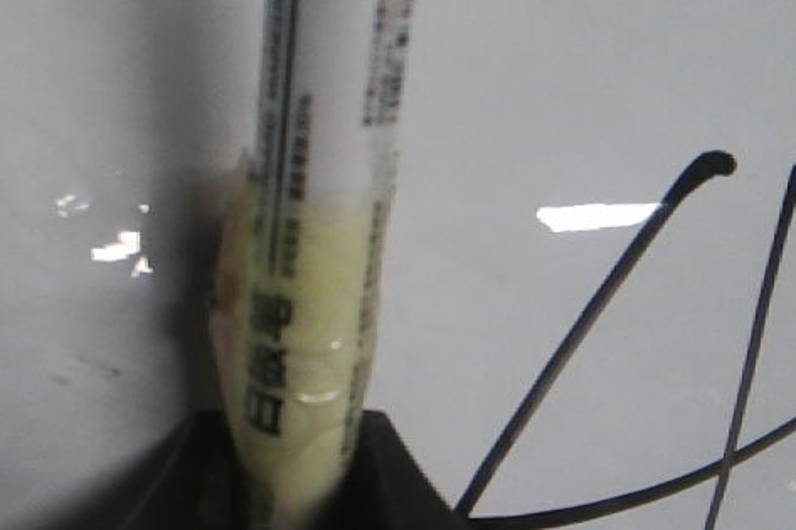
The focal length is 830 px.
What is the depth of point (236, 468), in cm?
9.7
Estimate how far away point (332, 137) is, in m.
0.09
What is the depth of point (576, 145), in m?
0.15
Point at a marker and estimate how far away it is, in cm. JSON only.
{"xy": [303, 229], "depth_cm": 9.0}
